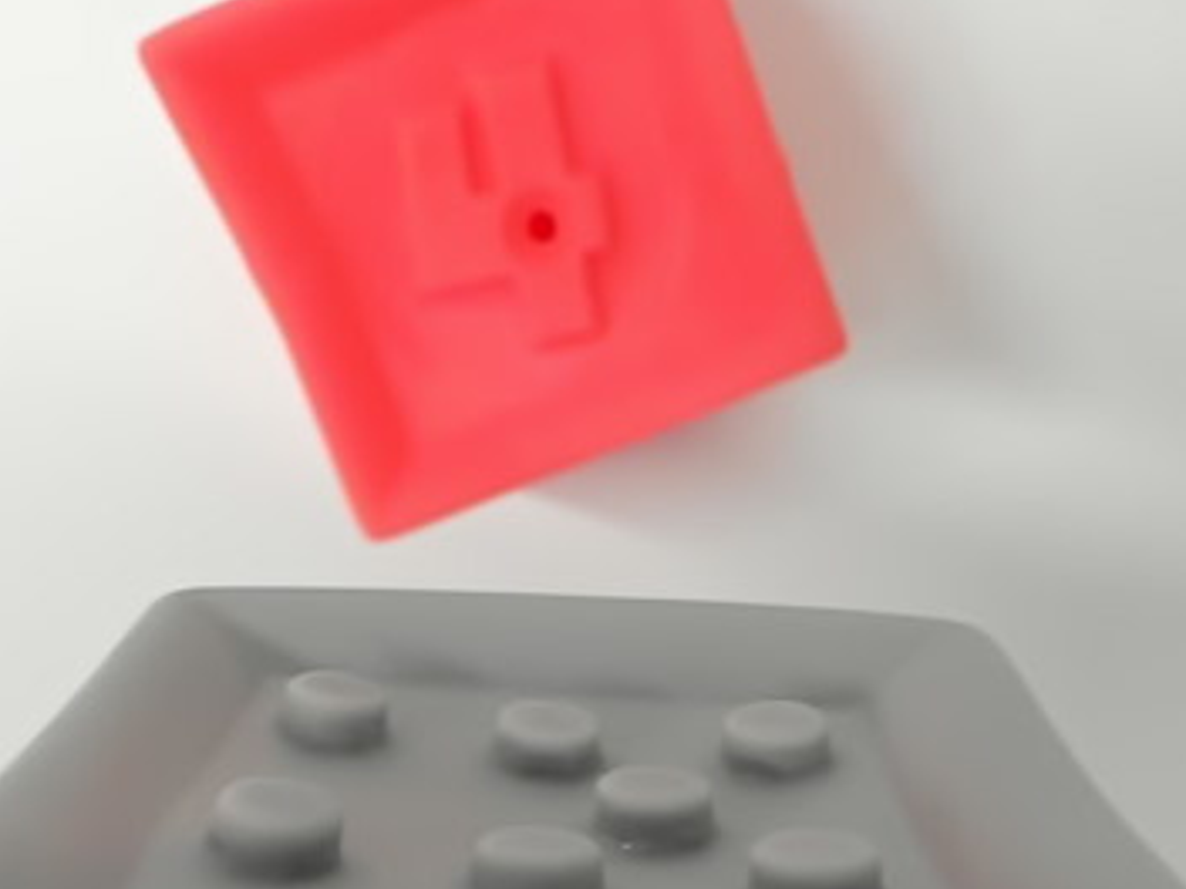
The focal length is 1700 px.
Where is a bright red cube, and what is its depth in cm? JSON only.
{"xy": [480, 136], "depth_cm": 17.1}
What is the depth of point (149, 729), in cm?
9.2
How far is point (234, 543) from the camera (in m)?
0.233
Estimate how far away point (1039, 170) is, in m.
0.219
